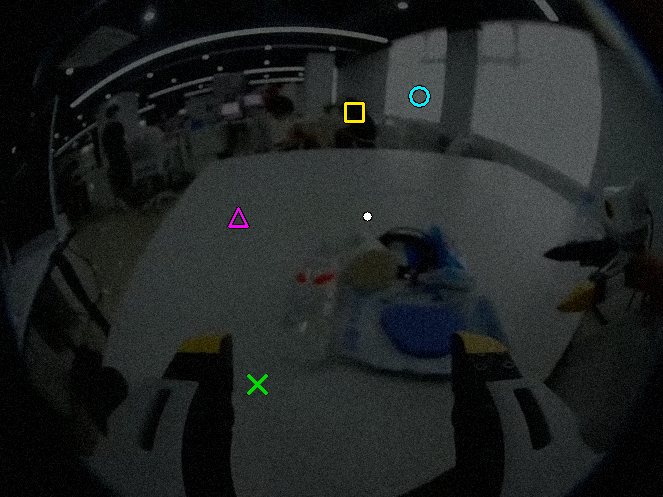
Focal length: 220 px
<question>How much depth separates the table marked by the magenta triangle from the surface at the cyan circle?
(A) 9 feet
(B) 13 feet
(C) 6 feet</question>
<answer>A</answer>
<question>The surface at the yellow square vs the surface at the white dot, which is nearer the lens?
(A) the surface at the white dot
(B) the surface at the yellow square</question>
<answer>A</answer>
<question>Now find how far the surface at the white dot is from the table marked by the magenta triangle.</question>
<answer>1 foot</answer>
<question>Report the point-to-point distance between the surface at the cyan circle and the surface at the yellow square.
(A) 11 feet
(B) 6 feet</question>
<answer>B</answer>
